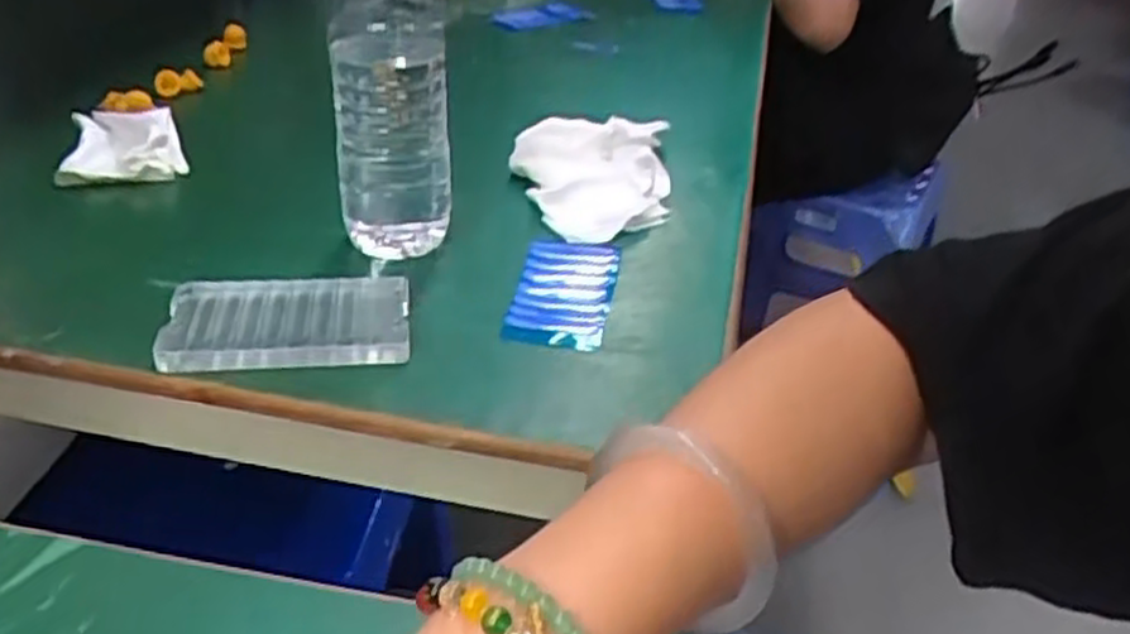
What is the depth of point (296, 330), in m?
0.491
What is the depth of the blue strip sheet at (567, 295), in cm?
55.4
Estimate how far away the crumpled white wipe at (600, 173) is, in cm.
66.2
